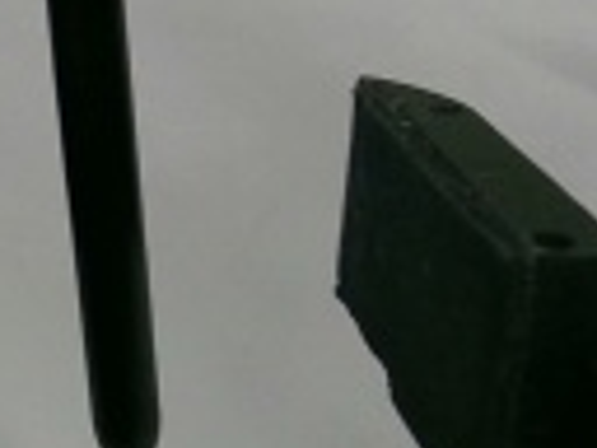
Prompt: From where the camera is, is the point at <53, 347> the more distant one compared to the point at <538, 431>? Return a boolean.
Response: true

Prompt: The point at <426, 133> is how far from the point at <566, 235> (cm)? Leave out the unit.
Response: 1.9

Prompt: Give me the depth of the point at <109, 67>. I need it in cm. Leave out the unit.
Response: 7.7

Prompt: I wonder if the point at <240, 203> is further away from the camera than the point at <426, 133>. Return a boolean.
Response: true

